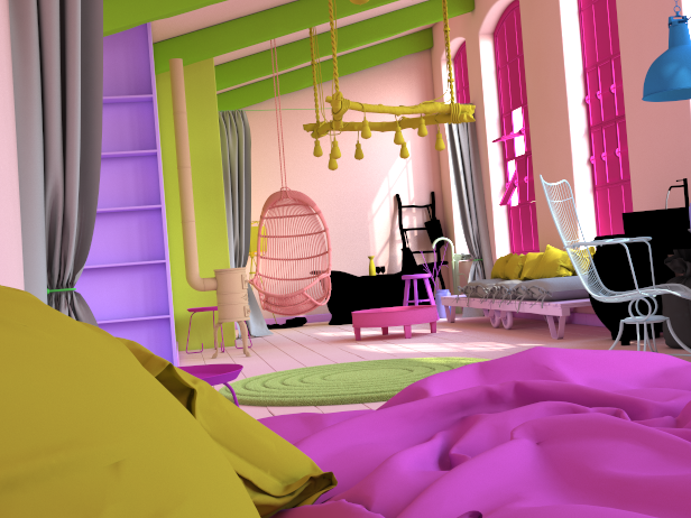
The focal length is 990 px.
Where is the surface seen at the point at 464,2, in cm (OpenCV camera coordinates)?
(149, -320, 1237)

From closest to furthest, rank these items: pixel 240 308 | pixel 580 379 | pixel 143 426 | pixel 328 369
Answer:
1. pixel 143 426
2. pixel 580 379
3. pixel 328 369
4. pixel 240 308

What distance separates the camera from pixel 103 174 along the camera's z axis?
865 centimetres

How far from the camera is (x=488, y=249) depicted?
12510 millimetres

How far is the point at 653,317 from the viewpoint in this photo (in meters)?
6.12

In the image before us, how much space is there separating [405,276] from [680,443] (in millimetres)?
10511

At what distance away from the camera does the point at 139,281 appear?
8.68 meters

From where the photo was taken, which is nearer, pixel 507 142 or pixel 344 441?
pixel 344 441

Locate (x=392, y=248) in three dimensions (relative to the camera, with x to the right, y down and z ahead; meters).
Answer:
(0.68, -0.15, 14.41)

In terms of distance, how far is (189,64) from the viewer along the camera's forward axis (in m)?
9.90

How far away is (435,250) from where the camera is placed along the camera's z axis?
46.8 ft

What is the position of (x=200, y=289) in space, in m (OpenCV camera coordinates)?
(-1.35, 0.29, 9.30)

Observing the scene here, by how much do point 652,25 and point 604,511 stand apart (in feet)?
24.2

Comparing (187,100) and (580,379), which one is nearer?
(580,379)

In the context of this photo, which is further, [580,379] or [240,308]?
[240,308]

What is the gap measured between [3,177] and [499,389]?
2.07m

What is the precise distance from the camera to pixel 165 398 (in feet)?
3.97

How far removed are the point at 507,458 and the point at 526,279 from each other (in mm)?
8303

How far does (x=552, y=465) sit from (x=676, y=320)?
544cm

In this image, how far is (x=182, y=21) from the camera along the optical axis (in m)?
9.29

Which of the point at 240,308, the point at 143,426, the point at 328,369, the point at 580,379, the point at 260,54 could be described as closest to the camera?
the point at 143,426

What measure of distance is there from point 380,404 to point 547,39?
19.5 ft

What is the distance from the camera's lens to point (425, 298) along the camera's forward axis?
13188 mm
